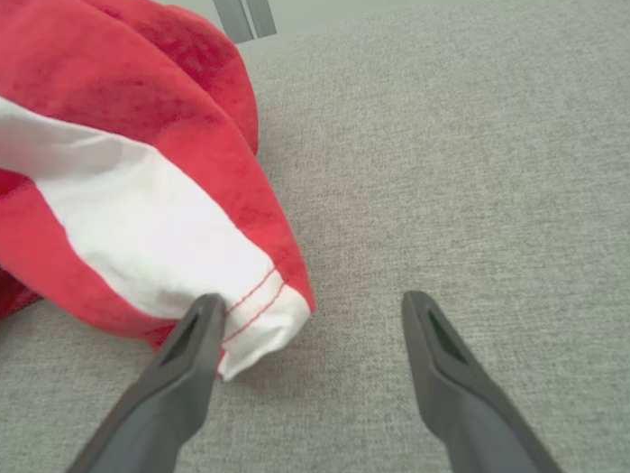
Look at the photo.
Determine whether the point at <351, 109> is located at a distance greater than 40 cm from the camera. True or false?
false
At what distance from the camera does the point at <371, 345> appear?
roughly 14.2 cm
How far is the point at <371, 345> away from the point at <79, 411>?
roughly 10.6 cm
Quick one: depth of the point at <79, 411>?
roughly 15.1 cm
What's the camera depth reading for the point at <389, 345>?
roughly 14.1 cm
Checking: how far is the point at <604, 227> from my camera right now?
roughly 15.3 cm
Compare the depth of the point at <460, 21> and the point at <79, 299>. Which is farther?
the point at <460, 21>
